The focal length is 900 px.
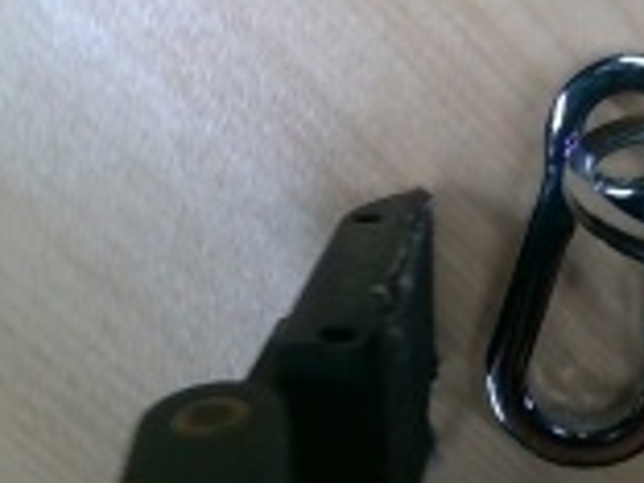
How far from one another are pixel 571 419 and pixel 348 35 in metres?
0.052

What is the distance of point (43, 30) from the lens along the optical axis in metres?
0.110

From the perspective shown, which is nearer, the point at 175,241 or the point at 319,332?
the point at 319,332

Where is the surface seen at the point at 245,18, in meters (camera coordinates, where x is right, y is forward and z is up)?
(-0.008, 0.105, 0.025)

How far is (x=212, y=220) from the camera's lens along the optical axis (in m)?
0.112

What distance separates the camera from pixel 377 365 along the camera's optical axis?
0.232 ft

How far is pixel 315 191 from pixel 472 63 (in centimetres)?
2.4

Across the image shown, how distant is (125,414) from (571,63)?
0.070 metres

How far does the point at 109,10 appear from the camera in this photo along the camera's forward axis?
10.8 centimetres

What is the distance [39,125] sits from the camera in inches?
4.47

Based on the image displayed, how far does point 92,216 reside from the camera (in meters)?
0.115

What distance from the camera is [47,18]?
4.33 inches

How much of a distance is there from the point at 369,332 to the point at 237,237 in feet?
0.143

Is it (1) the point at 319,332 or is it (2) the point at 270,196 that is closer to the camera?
(1) the point at 319,332

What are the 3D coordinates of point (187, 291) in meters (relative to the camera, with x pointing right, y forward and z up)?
(-0.015, 0.115, -0.006)

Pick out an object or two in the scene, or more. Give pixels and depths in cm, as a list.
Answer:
- dark glossy carabiner (604, 286): 10.3 cm

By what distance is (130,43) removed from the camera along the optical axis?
0.108 metres
